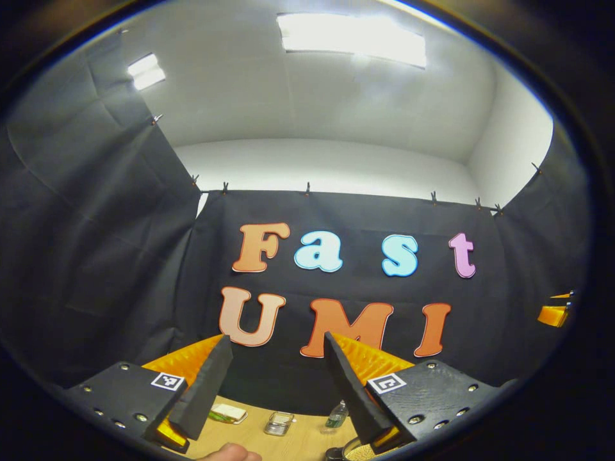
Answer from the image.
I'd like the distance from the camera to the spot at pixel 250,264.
~0.954 metres
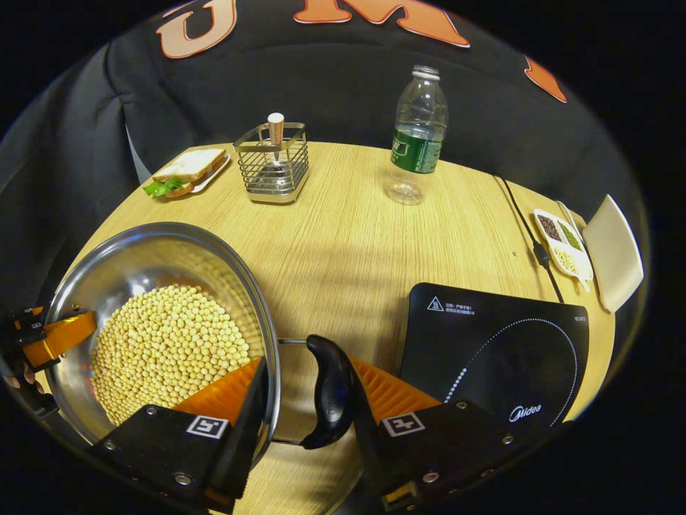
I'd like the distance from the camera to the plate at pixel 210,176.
~0.314 metres
